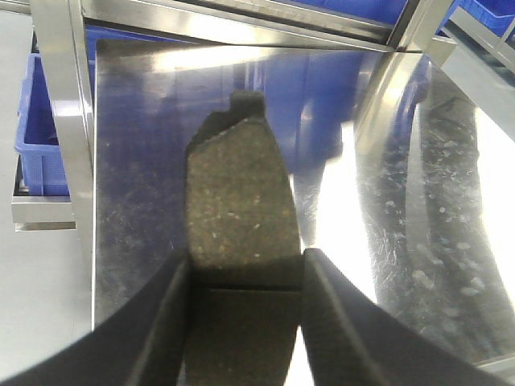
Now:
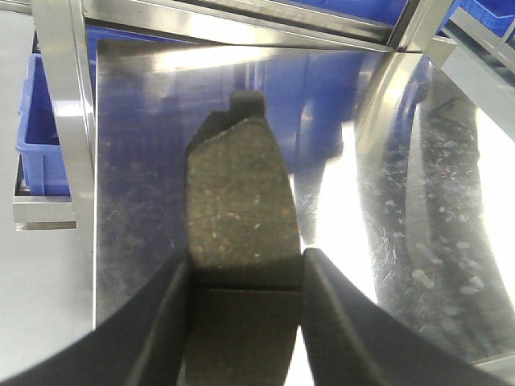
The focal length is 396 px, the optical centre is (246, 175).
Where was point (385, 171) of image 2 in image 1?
[385, 172]
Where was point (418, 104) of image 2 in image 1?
[417, 104]
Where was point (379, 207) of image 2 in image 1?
[379, 207]
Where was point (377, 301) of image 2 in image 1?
[378, 302]
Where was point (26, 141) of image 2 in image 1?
[25, 141]
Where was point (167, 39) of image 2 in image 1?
[167, 39]
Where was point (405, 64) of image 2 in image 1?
[404, 64]
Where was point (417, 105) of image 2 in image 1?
[417, 105]
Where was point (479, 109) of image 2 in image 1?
[479, 109]
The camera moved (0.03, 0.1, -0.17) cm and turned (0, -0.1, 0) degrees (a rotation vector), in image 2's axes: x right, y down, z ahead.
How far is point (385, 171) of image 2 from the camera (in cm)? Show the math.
Match in image 1: (385, 172)
Lens distortion: small
Corrected for the turn = (385, 172) rotated by (0, 0.1, 0) degrees = (386, 172)
Shift in x = 386 - 385 = 1 px, too small to triangulate
Depth ≈ 51.1 cm
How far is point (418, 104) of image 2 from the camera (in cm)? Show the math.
Match in image 1: (417, 104)
Lens distortion: small
Corrected for the turn = (417, 104) rotated by (0, 0.1, 0) degrees = (418, 104)
Shift in x = 418 - 418 = 0 px, too small to triangulate
Depth ≈ 64.4 cm
